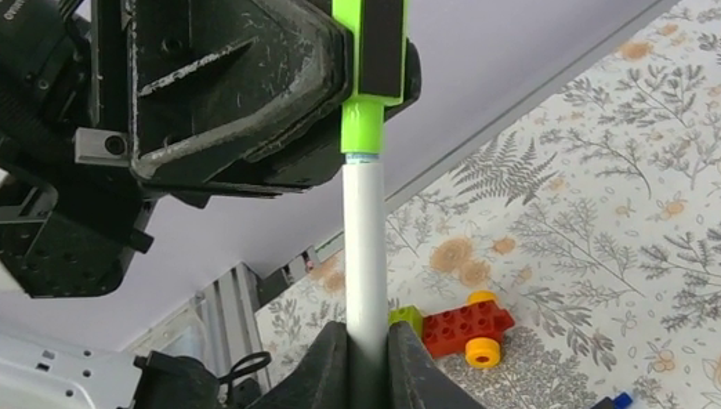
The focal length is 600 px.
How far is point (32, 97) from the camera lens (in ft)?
0.801

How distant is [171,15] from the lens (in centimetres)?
18.7

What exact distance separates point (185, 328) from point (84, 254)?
49.3 cm

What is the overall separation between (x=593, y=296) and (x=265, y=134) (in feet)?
1.284

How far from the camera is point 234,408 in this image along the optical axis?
0.584 m

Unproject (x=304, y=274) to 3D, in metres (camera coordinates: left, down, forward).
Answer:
(0.068, 0.086, 0.728)

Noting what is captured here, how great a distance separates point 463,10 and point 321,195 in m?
0.280

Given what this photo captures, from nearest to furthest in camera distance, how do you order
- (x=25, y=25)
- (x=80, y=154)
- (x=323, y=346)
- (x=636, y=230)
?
1. (x=323, y=346)
2. (x=80, y=154)
3. (x=25, y=25)
4. (x=636, y=230)

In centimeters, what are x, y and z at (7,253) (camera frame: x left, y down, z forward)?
(17.6, 2.5, 29.9)

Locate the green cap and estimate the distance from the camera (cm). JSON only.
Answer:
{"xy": [372, 61], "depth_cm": 12.6}

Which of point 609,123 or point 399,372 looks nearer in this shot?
point 399,372

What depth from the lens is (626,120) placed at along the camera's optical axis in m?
0.582

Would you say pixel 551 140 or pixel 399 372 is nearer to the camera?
pixel 399 372

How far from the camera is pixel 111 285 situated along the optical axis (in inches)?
12.17

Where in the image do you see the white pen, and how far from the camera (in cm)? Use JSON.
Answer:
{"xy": [366, 268], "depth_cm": 12.6}

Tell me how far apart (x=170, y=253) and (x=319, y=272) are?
0.210 meters

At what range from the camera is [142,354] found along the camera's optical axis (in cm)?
77.0

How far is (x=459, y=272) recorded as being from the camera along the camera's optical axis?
0.565 metres

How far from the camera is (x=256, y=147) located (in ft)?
0.503
